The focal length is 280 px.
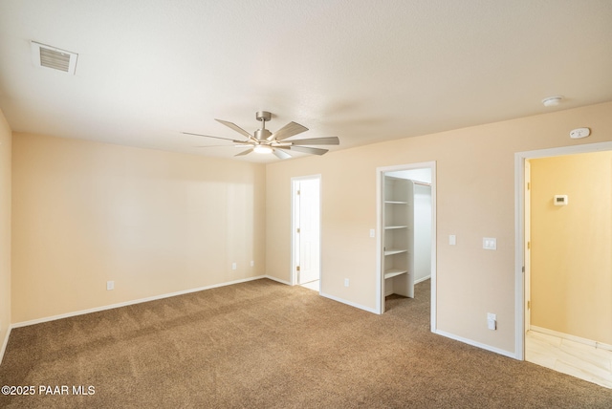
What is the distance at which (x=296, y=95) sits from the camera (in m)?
2.41

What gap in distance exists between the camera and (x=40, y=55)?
1.79 meters

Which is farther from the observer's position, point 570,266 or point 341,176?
point 341,176

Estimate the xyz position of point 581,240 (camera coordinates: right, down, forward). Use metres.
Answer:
(3.21, 0.42, 3.26)

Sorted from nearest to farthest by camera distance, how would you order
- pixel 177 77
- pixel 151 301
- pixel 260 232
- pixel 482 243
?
pixel 177 77
pixel 482 243
pixel 151 301
pixel 260 232

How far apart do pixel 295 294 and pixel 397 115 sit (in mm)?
3488

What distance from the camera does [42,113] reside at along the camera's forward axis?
2.89 metres

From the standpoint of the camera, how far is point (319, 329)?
3590mm

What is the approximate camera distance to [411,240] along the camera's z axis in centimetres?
500

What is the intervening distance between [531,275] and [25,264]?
6.53m

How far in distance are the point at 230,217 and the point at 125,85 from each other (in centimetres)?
364

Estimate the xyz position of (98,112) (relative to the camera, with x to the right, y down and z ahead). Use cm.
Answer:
(-212, -94, 287)

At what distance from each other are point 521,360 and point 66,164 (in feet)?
19.9

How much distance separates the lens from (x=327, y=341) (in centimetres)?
326

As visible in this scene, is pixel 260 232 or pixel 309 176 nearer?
pixel 309 176

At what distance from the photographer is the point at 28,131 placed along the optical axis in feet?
11.8

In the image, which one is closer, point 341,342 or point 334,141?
point 334,141

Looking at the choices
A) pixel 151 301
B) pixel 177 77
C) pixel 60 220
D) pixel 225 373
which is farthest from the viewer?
pixel 151 301

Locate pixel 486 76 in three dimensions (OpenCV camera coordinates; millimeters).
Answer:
(1316, -932, 2051)

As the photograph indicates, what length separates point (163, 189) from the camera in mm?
4797

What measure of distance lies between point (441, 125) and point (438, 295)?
81.7 inches

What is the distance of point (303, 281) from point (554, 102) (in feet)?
15.4

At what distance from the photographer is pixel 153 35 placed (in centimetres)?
159
